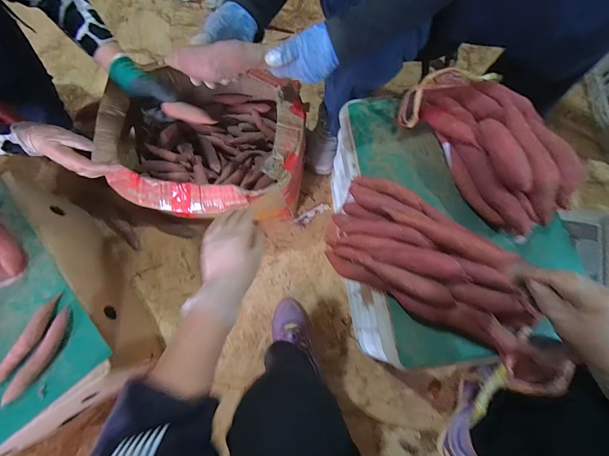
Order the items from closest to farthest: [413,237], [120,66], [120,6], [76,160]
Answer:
[413,237], [76,160], [120,66], [120,6]

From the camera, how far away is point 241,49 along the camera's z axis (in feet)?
1.341

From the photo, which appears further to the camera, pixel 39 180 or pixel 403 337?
pixel 39 180

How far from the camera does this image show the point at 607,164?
82.2 centimetres

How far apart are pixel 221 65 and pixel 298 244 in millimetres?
479

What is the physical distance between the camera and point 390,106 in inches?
22.79

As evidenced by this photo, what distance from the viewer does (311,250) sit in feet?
2.613

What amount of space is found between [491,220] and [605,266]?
29.4 centimetres

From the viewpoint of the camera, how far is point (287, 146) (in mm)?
655

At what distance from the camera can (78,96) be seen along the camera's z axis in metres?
0.884

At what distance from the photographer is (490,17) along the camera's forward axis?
2.004ft

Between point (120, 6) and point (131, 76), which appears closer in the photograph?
point (131, 76)

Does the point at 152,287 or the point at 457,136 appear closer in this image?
the point at 457,136

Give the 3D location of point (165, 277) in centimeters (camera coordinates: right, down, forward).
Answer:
(-35.6, 12.7, 77.9)

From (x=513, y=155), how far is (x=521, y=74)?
273mm

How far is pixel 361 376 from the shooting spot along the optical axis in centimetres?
70.0

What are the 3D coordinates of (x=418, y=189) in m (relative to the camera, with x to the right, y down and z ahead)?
(0.205, -0.070, 0.549)

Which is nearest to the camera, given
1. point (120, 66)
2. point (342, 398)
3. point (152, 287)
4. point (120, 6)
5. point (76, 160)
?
point (76, 160)

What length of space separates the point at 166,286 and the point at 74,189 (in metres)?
0.358

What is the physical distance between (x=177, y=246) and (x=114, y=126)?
1.026ft

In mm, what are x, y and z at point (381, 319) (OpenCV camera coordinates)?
(123, 145, 486)

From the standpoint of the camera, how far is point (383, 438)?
65.6cm

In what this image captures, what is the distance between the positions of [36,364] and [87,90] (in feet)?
2.479
